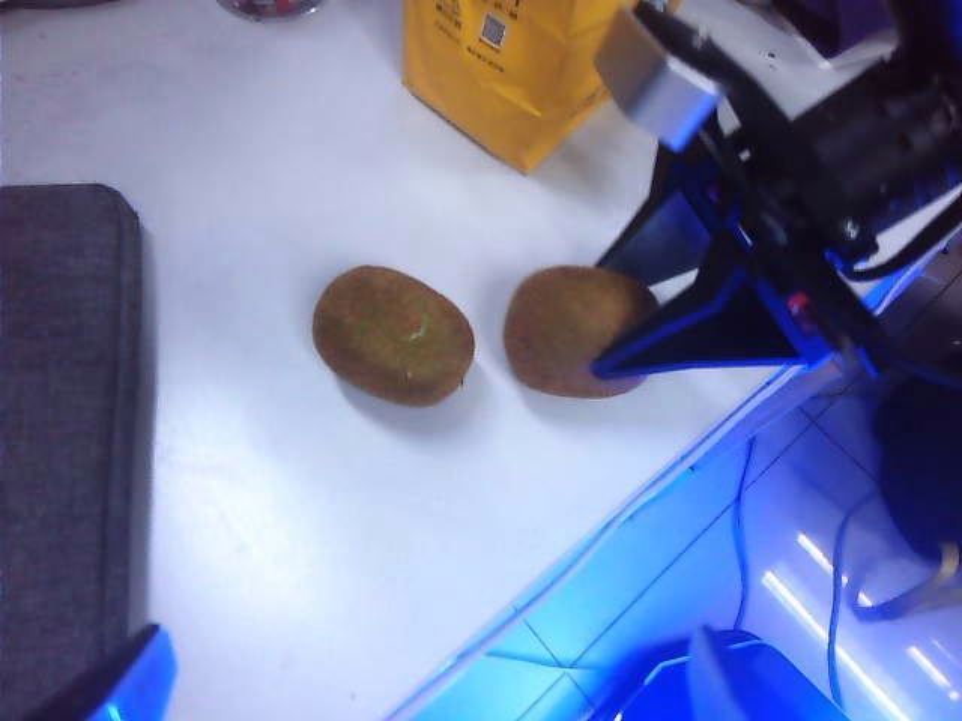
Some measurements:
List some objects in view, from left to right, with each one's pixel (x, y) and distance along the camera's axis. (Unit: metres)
dark gray fabric case: [71, 256], 0.299 m
yellow bag: [517, 77], 0.333 m

